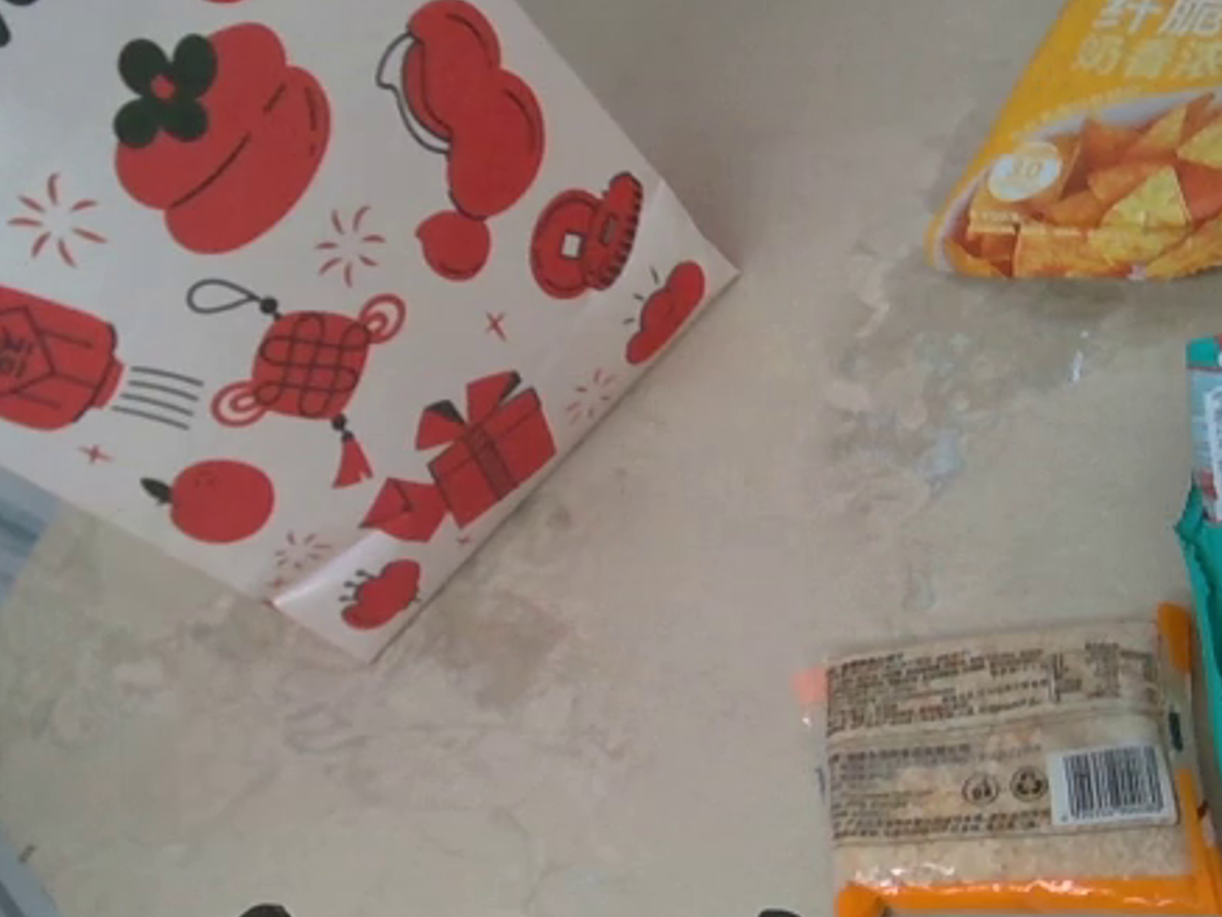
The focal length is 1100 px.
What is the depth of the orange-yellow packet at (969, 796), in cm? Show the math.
Actual size ≈ 8.1 cm
Endpoints: (832, 816), (1195, 764)
Size in the image = sqrt((1195 - 832)^2 + (816 - 764)^2) = 367 px
Distance = focal length * actual size / size in the image = 1100 * 8.1 / 367 = 24.3 cm
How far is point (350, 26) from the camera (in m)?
0.283
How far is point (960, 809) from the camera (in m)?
0.262
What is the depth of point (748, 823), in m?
0.314
